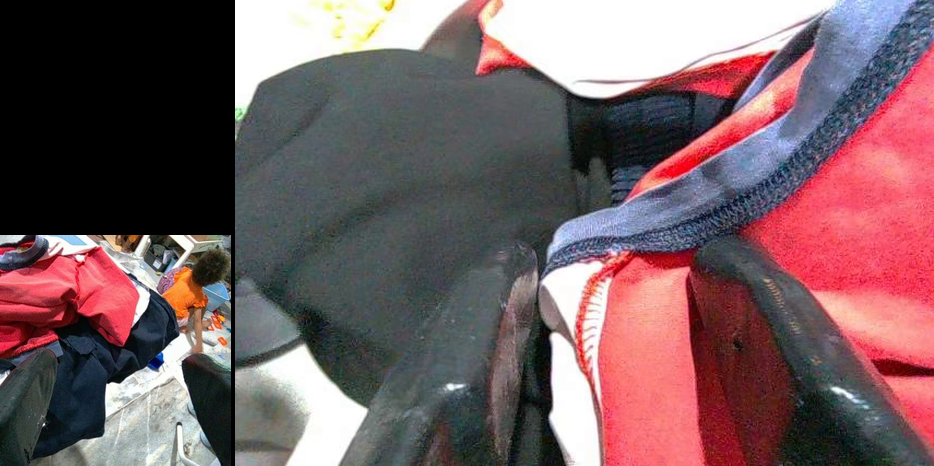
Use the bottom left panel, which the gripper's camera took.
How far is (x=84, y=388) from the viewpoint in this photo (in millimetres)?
290

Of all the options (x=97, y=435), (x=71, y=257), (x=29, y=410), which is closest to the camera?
(x=29, y=410)

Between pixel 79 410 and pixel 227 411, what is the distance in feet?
0.841

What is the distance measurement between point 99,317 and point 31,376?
0.222 m

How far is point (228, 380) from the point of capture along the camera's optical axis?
7.1 cm

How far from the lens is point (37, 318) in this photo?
0.213 m

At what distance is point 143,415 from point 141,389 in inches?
5.12

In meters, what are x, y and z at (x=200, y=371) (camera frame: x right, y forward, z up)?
(0.038, 0.087, -0.009)

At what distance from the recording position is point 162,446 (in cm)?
90.6

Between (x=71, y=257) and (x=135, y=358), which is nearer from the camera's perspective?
(x=71, y=257)

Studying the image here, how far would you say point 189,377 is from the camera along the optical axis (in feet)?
0.321

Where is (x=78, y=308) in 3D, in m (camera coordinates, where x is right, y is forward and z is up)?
(-0.050, 0.256, 0.056)

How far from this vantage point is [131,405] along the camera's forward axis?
37.39 inches

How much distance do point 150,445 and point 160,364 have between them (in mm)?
428

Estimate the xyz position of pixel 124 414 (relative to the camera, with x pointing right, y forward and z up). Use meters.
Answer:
(0.039, 0.915, -0.302)

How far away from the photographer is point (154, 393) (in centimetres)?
102.6

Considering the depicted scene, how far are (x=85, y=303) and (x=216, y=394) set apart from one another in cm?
22.8

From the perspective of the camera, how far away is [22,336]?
0.705 ft

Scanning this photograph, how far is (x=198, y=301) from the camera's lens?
120.8cm

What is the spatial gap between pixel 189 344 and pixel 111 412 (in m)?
0.754

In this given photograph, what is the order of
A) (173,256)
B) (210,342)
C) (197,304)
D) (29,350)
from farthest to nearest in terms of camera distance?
(173,256)
(210,342)
(197,304)
(29,350)

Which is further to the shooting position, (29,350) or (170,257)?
(170,257)

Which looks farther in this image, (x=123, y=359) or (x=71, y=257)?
(x=123, y=359)
